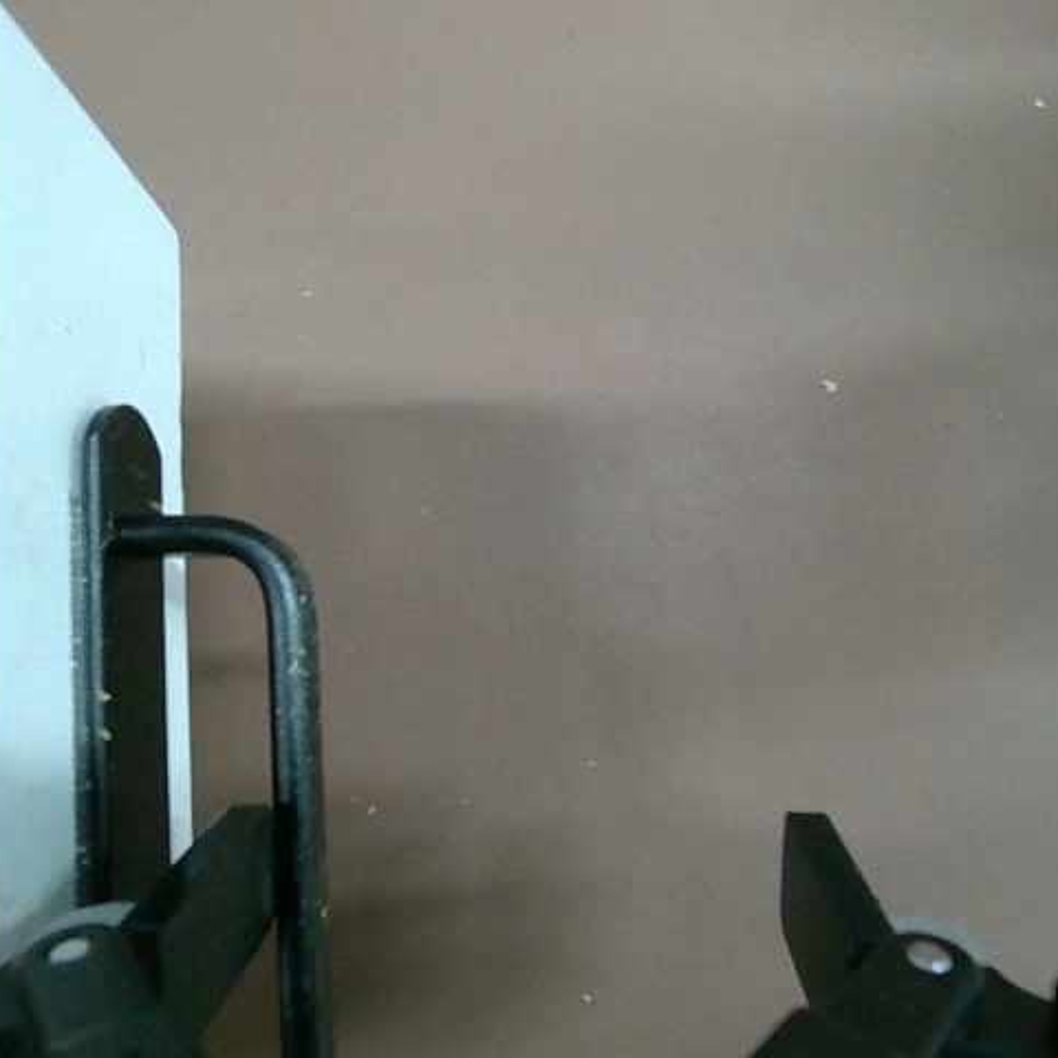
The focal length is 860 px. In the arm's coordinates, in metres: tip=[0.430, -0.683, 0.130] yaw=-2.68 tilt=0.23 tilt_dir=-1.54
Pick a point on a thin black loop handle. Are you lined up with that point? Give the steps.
Thin black loop handle: at (146, 534)
Where the gripper would land: (520, 764)
Error right in the image: about -0.067 m
Error up in the image: about 0.061 m
Image right, in the arm's axes = (cos(yaw), sin(yaw)) = (cos(-2.68), sin(-2.68)) = (-0.895, -0.445)
Image up, in the arm's axes = (-sin(yaw), cos(yaw)) = (0.445, -0.895)
Move = error right * image right + error up * image up = -0.067 * (-0.895, -0.445) + 0.061 * (0.445, -0.895) = (0.087, -0.025) m
New position = tip + move = (0.430, -0.683) + (0.087, -0.025) = (0.517, -0.708) m
Distance to move = sqrt(0.087^2 + (-0.025)^2) = 0.091 m
Lined up (within 0.02 m)? 0.091 >= 0.02, so no
